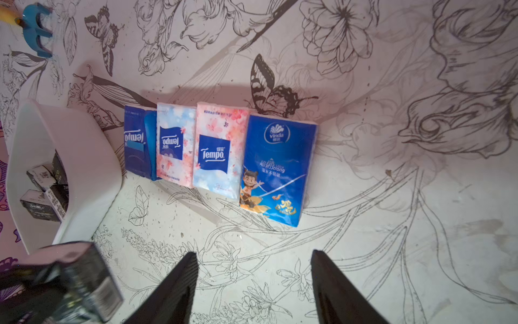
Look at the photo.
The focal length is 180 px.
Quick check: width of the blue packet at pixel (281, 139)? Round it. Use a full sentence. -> A gripper closing on the blue packet at pixel (281, 139) needs an opening of about 5 cm.
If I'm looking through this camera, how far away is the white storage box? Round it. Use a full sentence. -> In camera coordinates, the white storage box has a depth of 22 cm.
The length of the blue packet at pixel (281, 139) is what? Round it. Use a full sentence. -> Taking its longest dimension, the blue packet at pixel (281, 139) measures about 7 cm.
